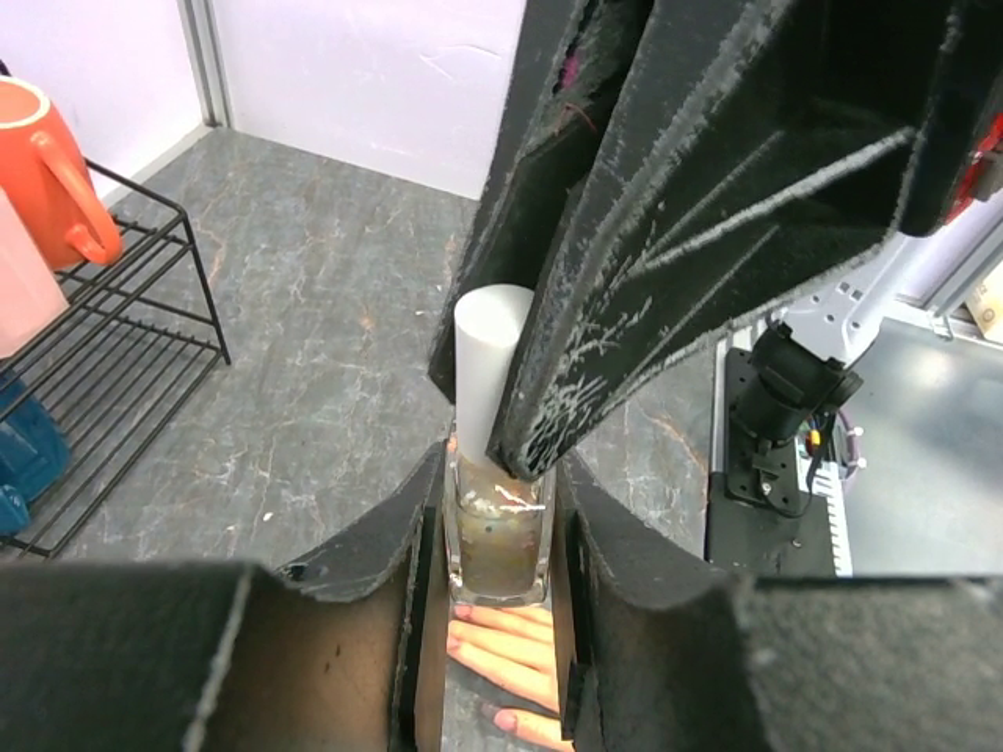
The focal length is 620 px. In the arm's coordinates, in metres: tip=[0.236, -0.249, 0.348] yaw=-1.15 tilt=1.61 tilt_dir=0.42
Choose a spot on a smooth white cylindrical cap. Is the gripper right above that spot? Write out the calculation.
Smooth white cylindrical cap: at (489, 368)
Where the gripper would land: (503, 455)
Gap right in the image ≈ -0.008 m
Gap up in the image ≈ -0.020 m, after correcting for the viewing angle (in raw pixels, the point is above the landing spot)
Image right, in the arm's axes = (cos(yaw), sin(yaw)) = (cos(-1.15), sin(-1.15)) = (0.408, -0.913)
Image up, in the arm's axes = (-sin(yaw), cos(yaw)) = (0.913, 0.408)
Move = gap right × image right + gap up × image up = -0.008 × (0.408, -0.913) + (-0.020) × (0.913, 0.408) = (-0.022, -0.001) m
Goal = tip + move = (0.236, -0.249) + (-0.022, -0.001) = (0.214, -0.250) m
Length of the move = √((-0.022)² + (-0.001)²) = 0.022 m
Lined up (within 0.02 m)? 0.022 ≥ 0.02, so no
